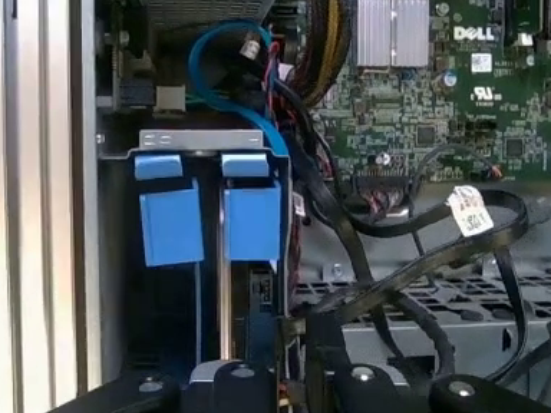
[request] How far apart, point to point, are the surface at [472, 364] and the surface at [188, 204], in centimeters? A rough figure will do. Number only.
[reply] 17
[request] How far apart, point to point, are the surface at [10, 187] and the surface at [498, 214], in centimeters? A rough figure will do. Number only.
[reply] 31
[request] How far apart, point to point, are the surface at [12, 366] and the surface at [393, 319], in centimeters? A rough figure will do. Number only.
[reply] 24
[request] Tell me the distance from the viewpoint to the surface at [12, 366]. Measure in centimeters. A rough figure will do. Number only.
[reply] 35
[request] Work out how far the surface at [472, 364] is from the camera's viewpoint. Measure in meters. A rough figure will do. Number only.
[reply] 0.29
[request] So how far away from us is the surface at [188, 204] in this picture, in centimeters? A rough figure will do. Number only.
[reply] 20
